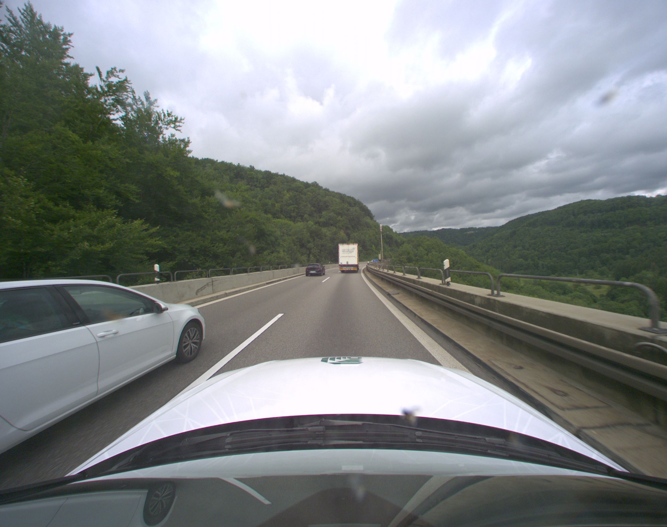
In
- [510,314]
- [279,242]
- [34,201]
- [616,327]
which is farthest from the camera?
[279,242]

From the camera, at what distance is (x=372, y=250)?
26.9 m

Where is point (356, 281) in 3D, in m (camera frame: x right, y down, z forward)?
(1.43, 1.48, 19.64)

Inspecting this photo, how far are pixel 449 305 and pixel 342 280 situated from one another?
1433cm

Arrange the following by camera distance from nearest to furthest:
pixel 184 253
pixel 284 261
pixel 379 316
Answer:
1. pixel 379 316
2. pixel 184 253
3. pixel 284 261

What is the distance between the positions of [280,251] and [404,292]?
78.1ft

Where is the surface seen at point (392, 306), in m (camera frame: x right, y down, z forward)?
(1.83, 1.48, 8.48)

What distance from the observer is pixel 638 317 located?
246 cm

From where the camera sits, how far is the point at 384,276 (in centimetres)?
1578

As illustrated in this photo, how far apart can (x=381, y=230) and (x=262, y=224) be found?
14704 mm

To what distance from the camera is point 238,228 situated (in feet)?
68.3

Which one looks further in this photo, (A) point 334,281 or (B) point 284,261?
(B) point 284,261

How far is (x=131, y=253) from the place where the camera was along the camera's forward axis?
11.6 m

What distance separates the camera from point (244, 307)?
28.4ft

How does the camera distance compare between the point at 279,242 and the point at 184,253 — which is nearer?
the point at 184,253

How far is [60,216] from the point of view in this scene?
9.05 metres

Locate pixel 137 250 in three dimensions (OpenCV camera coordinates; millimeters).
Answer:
(-9654, -548, 11984)

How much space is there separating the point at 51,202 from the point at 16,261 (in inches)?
112

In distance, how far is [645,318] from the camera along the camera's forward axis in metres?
2.23

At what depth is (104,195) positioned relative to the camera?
10513 mm

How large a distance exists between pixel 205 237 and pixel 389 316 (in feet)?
53.8

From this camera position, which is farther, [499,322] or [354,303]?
[354,303]

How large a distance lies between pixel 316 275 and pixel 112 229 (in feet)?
65.7
